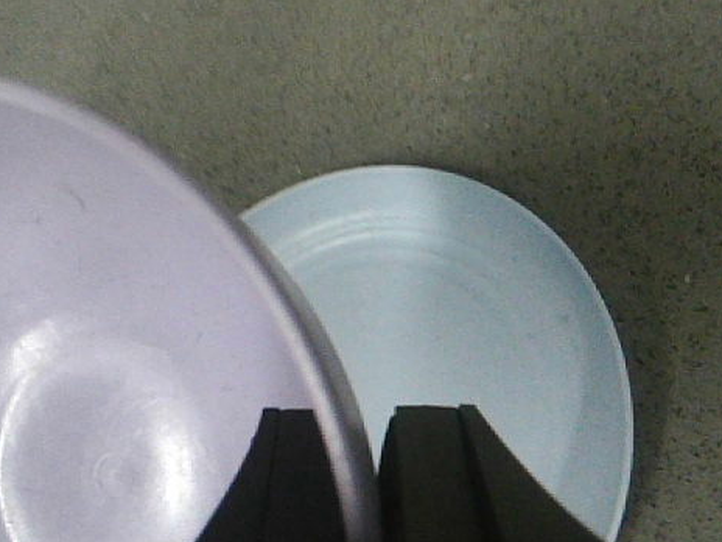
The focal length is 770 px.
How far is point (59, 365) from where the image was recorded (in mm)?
160

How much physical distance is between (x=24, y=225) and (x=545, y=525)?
10.8 cm

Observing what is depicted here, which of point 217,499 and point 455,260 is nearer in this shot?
point 217,499

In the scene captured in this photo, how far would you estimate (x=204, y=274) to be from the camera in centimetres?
14.0

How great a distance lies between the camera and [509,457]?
10.0 centimetres

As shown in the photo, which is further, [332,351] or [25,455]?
[25,455]

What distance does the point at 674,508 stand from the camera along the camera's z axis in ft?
0.89

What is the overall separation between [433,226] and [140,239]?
0.636ft

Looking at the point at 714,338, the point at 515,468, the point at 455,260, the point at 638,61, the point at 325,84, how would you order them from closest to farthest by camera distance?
the point at 515,468, the point at 714,338, the point at 455,260, the point at 638,61, the point at 325,84

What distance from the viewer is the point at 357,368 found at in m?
0.32

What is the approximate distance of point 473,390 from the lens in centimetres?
30.1

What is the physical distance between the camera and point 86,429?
0.16 metres

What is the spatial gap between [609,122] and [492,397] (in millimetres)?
132

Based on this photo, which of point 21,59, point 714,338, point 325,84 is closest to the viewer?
point 714,338

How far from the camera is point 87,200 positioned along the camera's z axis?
0.14m

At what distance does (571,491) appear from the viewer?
27.2 cm

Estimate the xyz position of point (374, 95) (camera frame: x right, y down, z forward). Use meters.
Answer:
(0.007, -0.089, 0.388)

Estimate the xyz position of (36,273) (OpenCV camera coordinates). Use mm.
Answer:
(-64, 0, 152)

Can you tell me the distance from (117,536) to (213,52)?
0.34m

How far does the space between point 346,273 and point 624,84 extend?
0.15 metres

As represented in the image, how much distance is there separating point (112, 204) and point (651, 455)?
22.1cm

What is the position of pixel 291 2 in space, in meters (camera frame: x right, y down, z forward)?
(-0.039, -0.153, 0.437)
